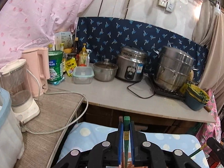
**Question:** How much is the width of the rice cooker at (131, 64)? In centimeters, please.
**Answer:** 22.5 cm.

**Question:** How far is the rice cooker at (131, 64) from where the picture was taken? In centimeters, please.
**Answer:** 72.2 cm.

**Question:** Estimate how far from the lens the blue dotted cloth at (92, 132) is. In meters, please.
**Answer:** 0.409 m.

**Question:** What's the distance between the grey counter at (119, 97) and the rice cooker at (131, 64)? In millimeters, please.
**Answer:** 278 mm.

